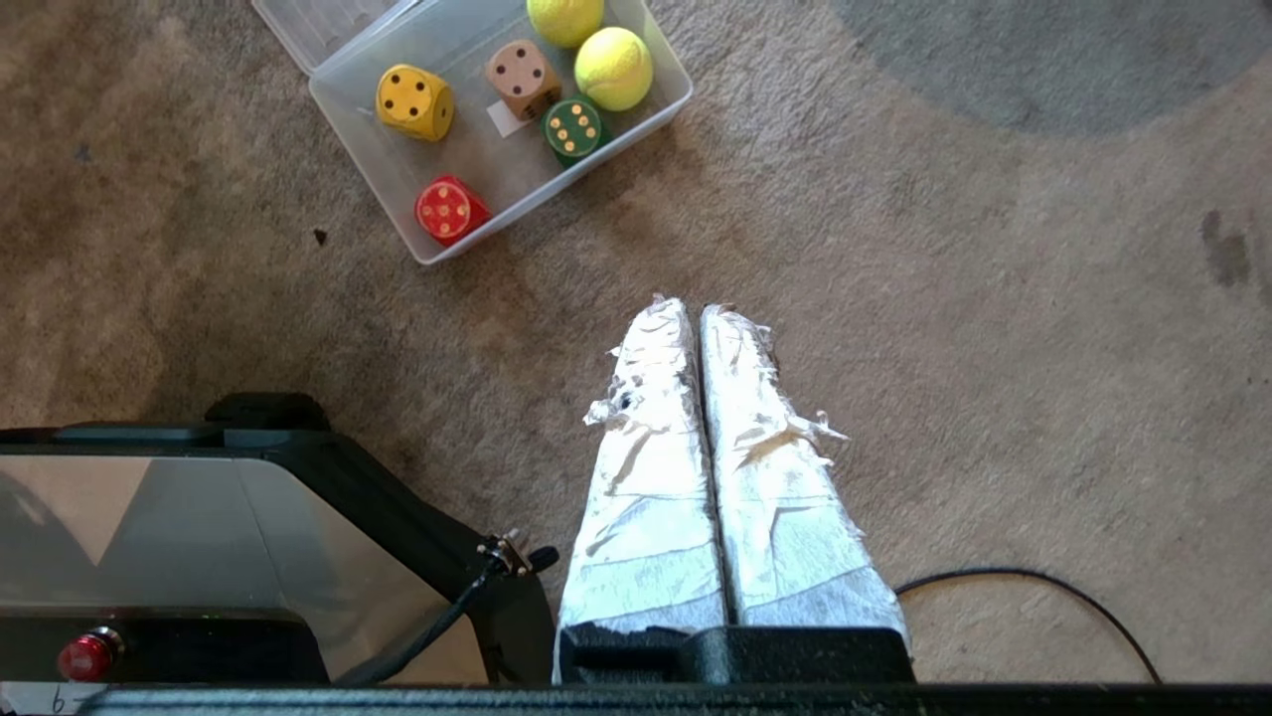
For the green die at [576, 132], the width is 2.0 inches.
From where the picture was taken, the box is about 23.1 inches away.
